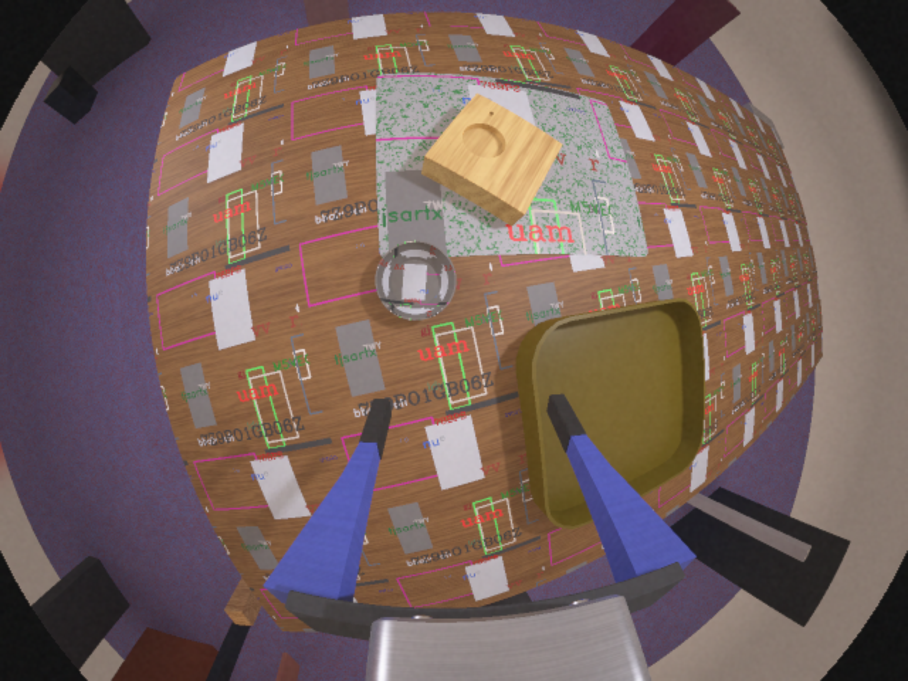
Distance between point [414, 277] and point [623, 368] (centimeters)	29
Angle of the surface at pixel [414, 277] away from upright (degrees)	90
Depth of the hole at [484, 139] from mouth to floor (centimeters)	1
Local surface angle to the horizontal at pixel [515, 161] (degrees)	0
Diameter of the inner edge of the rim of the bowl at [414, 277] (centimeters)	8
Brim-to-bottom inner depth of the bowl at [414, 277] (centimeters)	2
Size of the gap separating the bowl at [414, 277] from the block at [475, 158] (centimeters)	8
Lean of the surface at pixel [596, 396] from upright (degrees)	90
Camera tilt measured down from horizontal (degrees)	80
